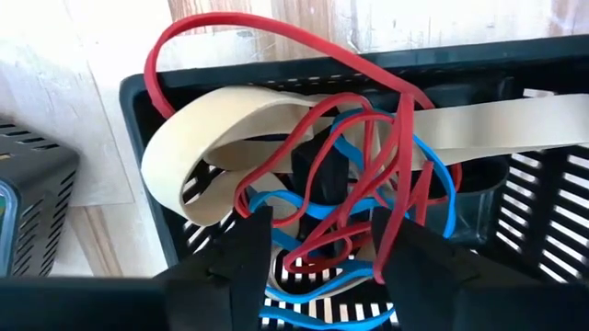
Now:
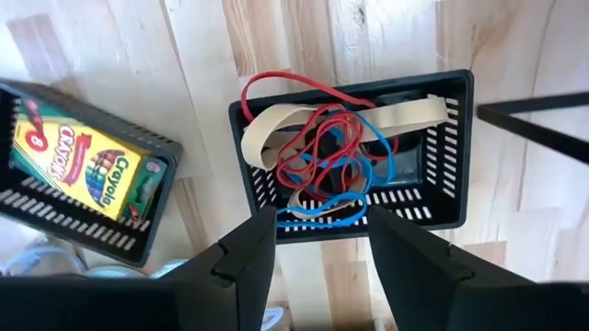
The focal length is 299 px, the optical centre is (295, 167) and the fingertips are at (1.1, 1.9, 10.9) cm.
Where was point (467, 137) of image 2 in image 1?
out of view
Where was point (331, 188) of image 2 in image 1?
[332, 253]
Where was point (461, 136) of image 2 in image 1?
out of view
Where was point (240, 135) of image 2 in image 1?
[143, 145]
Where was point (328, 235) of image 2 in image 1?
out of view
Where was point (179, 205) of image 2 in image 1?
[84, 246]
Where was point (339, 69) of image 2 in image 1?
[362, 33]
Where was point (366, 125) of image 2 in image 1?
[414, 141]
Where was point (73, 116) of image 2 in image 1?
out of view
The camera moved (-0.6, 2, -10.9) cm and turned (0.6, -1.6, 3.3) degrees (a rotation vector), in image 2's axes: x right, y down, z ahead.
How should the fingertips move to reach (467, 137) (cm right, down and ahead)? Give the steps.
Match in image 1: out of view, so can't triangulate
Depth ≈ 19.5 cm
Right of the camera = (x − centre x) × depth / focal length = (467 − 295) × 19.5 / 299 = 11.2 cm
Down from the camera = (y − centre y) × depth / focal length = (137 − 167) × 19.5 / 299 = -2.0 cm
Offset = (right, down, depth) − fingertips = (11.2, -2.0, 19.5) − (1.1, 1.9, 10.9) = (10.1, -3.9, 8.6) cm
Between the fingers? no
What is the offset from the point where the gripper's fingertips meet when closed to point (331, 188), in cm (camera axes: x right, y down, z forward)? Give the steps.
Match in image 1: (332, 253)
Lens distortion: small
Corrected for the turn = (332, 253) rotated by (-0.6, 1.6, -3.3) degrees = (346, 254)
Shift in y = 254 − 188 = 66 px
Pixels from centre = 254 − 167 = 87 px
Depth = (focal length × move down − pixels from centre × move ahead) / shift = (299 × 2 − 87 × (-10.9)) / 66 = (598 − (-948.3)) / 66 = 1546.3 / 66 = 23.4 cm
Right of the camera = (x − centre x) × depth / focal length = (331 − 295) × 23.4 / 299 = 2.8 cm
Down from the camera = (y − centre y) × depth / focal length = (188 − 167) × 23.4 / 299 = 1.6 cm
Offset = (right, down, depth) − fingertips = (2.8, 1.6, 23.4) − (1.1, 1.9, 10.9) = (1.7, -0.3, 12.5) cm
Between the fingers? no
